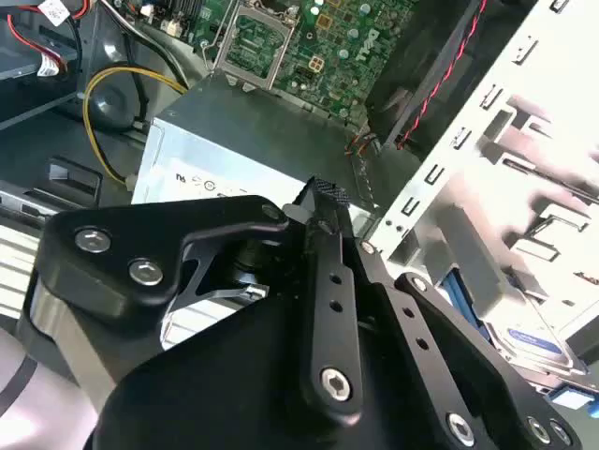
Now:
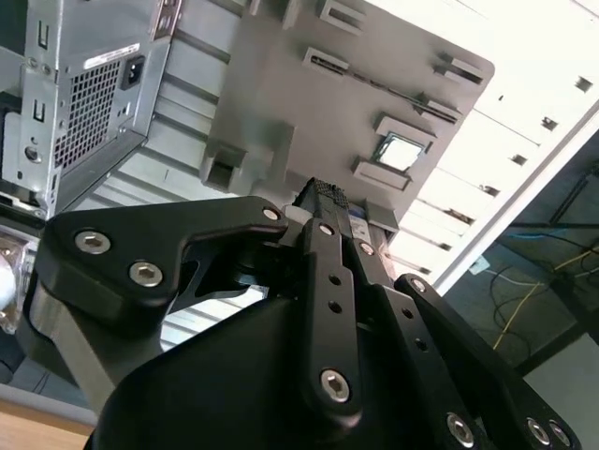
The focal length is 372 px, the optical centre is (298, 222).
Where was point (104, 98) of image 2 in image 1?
hidden
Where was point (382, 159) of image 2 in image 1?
[536, 236]
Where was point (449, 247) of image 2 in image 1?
[573, 304]
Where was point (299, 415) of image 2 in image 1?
on the gripper
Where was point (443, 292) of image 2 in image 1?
[559, 340]
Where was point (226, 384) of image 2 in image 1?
on the gripper
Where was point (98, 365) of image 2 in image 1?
on the gripper
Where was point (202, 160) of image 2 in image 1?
hidden
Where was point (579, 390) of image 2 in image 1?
out of view
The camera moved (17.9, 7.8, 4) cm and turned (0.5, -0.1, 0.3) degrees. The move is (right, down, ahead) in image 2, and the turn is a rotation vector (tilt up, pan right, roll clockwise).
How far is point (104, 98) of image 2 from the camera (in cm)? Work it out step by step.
Match in image 1: hidden, so can't triangulate
Estimated depth ≈ 27.2 cm
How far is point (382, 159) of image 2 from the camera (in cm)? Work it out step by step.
Match in image 1: (536, 236)
Lens distortion: small
With the camera's turn undone = (536, 236) rotated by (-0.5, 0.1, -0.3) degrees = (537, 238)
Shift in x = 537 - 382 = 155 px
Pixels from centre = 537 - 298 = 239 px
Depth = (focal length × move right - pixels from centre × move ahead) / shift = (372 × 17.9 - 239 × 4) / 155 = (6658.8 - 956) / 155 = 5702.8 / 155 = 36.8 cm
